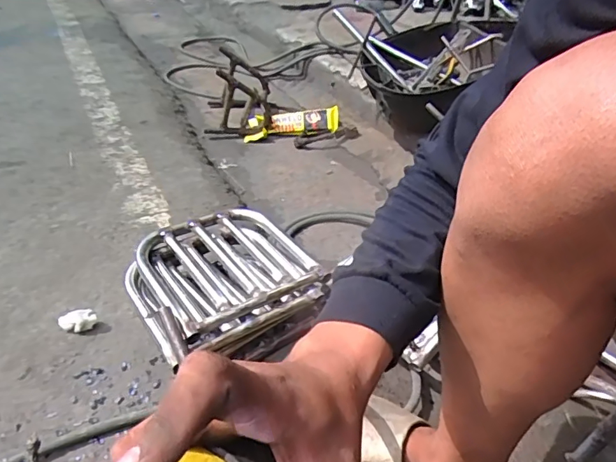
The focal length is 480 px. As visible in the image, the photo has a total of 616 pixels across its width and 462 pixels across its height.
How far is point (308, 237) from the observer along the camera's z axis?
110.3cm

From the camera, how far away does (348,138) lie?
1465mm

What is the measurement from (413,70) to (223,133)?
1.932 ft

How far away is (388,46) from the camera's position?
130.1 centimetres

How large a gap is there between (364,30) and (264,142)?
1.032 metres

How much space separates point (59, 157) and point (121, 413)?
32.45 inches

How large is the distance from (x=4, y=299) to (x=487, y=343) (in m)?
0.830

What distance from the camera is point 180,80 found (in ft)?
6.236

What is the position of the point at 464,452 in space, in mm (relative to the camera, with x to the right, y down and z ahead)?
(159, 226, 468)

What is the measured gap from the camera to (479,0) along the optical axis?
2.086 metres

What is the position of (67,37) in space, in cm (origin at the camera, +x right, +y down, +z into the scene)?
(-106.6, -86.2, 224.1)

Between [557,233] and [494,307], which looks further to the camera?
[494,307]

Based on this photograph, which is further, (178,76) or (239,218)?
(178,76)

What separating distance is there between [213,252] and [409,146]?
749mm

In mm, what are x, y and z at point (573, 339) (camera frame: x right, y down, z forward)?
(167, 68, 289)

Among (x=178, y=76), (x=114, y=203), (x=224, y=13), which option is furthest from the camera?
(x=224, y=13)

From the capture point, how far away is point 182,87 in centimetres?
181.7

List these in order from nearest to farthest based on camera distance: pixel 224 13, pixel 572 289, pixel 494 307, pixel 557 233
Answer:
pixel 557 233, pixel 572 289, pixel 494 307, pixel 224 13

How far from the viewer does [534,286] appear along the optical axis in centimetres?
27.2

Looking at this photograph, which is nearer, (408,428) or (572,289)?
(572,289)

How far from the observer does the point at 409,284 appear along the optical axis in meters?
0.326

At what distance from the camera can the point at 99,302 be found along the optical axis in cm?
83.3

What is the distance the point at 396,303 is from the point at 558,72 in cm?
16.7
